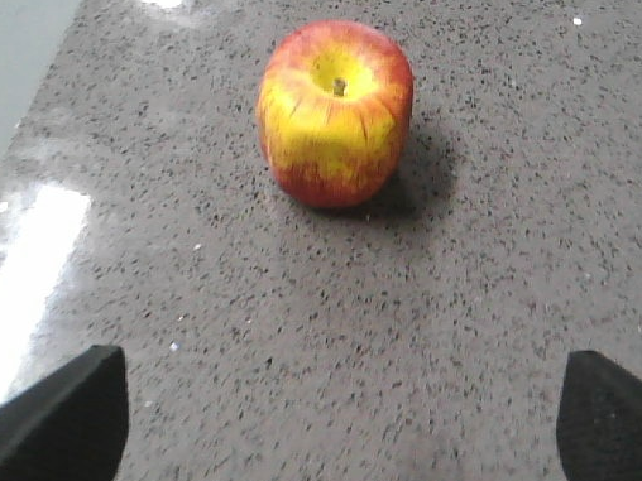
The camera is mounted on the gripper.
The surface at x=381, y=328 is 0 mm above the work surface.
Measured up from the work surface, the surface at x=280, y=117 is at 61 mm.
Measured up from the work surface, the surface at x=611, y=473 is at 178 mm.
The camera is 274 mm above the work surface.
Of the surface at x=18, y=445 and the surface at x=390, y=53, the surface at x=18, y=445 is higher.
